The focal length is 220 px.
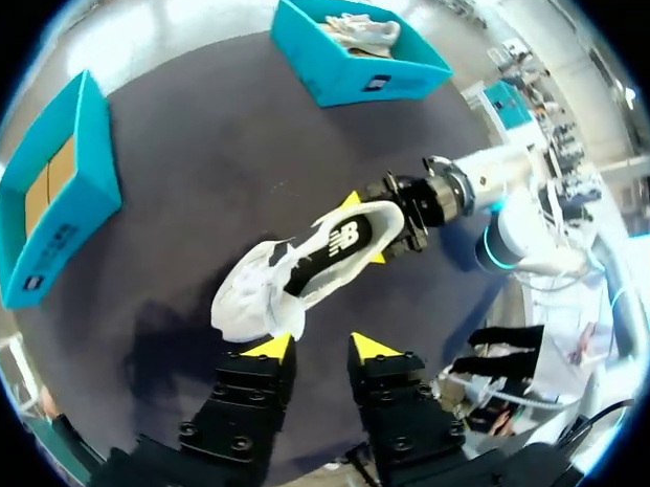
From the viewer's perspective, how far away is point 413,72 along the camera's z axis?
1.113 feet

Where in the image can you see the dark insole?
(330, 250)

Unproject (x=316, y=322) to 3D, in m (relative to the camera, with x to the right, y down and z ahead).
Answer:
(-0.013, 0.125, 0.338)

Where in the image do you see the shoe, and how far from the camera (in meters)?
(304, 271), 0.308 meters

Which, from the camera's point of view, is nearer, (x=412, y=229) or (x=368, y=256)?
(x=368, y=256)

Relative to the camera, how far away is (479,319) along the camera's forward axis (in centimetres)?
48.0

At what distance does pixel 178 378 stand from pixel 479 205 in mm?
562

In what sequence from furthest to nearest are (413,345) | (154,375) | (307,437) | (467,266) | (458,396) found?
(458,396)
(467,266)
(413,345)
(307,437)
(154,375)

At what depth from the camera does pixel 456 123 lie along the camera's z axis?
0.544 metres

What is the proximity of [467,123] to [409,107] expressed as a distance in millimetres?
302

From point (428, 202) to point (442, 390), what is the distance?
1884mm

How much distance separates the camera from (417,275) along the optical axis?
41.2 centimetres

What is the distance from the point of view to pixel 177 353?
25.9 cm

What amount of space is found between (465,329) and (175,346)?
2.062 ft

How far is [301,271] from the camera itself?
306 millimetres

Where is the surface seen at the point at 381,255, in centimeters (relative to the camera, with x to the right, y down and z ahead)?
(8.4, 1.7, 32.4)

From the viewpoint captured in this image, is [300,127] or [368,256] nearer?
[368,256]

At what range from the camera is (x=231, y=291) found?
0.255 m

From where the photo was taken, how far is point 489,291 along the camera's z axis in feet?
1.652
